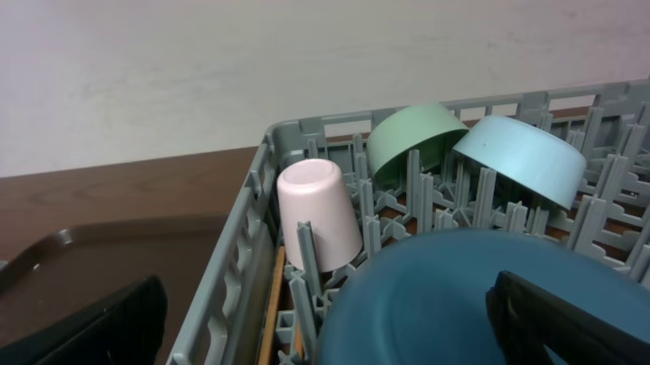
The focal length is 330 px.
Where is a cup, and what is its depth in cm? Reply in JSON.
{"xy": [312, 192], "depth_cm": 26.6}
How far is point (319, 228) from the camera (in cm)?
27.6
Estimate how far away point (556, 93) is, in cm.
40.1
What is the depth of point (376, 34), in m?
0.531
